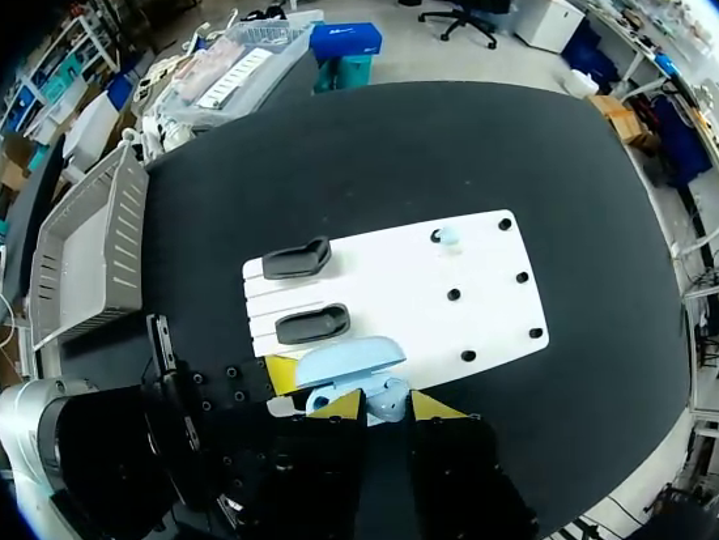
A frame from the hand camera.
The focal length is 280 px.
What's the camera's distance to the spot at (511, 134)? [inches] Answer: 12.3 in.
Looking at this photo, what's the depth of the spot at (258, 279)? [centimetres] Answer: 26.8 cm.
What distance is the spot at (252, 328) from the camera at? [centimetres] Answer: 25.5 cm.
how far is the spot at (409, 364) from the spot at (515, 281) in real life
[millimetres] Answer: 139 mm.
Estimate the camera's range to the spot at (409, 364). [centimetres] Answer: 24.1 cm.
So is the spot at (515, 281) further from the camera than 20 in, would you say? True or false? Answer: False.
